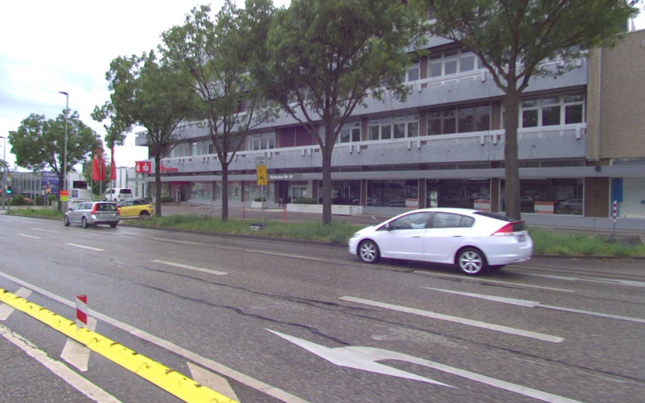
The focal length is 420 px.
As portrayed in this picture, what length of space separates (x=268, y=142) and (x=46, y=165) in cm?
1982

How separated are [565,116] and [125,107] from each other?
25.1 m

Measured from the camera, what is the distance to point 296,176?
1657 inches

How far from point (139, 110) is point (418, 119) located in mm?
21154

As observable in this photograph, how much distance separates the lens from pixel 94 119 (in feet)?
75.2

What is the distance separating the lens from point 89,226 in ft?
73.8

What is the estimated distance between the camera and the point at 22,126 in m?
34.2

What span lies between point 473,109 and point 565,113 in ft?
25.1

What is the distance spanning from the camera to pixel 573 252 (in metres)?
8.33

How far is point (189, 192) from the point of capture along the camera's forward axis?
49608 mm

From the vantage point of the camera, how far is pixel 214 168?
4439cm

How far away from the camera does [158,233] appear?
22550 millimetres

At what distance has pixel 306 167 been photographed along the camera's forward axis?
118 ft

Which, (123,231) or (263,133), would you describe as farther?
(263,133)

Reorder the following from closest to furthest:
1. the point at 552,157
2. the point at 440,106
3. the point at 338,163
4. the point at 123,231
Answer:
the point at 123,231 < the point at 552,157 < the point at 440,106 < the point at 338,163

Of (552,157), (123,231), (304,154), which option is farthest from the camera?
(304,154)

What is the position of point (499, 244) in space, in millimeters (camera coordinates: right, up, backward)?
(3543, -838, -8761)

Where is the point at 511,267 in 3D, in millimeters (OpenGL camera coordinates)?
(3766, -1286, -8789)

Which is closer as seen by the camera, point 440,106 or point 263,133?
point 440,106

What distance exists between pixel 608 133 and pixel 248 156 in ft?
93.0

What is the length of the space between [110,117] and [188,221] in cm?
748

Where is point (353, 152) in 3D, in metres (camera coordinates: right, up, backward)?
(2.37, 3.70, -32.97)

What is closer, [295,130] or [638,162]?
[638,162]
